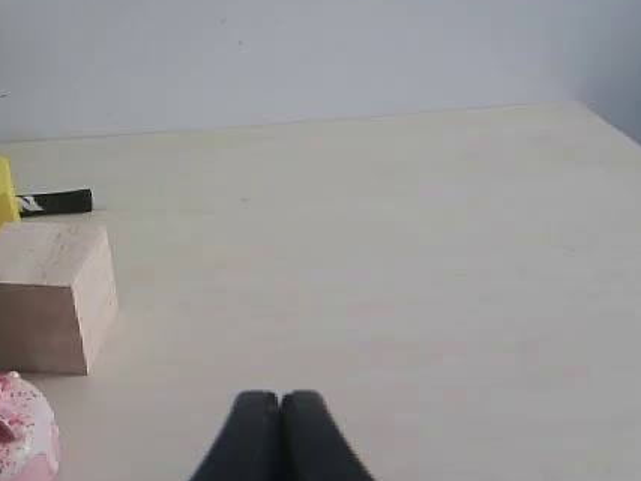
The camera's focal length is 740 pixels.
[request] Estimate the distance between the camera and the point at (565, 474). Answer in a sentence.
[reply] Its depth is about 348 millimeters.
[request] More than 1300 millimeters between the camera and the point at (110, 110)?
[reply] no
[request] Depth estimate for the point at (604, 364), please. Answer in a sentence.
[reply] That's 416 millimeters.
[request] Figure out whether the point at (431, 480) or the point at (380, 114) is nearer the camera. Answer in a sentence.
[reply] The point at (431, 480) is closer.
[request] How long would a straight line from the point at (141, 104) to the point at (565, 474) be? Tell me briefly.
[reply] Estimated: 484 millimeters.
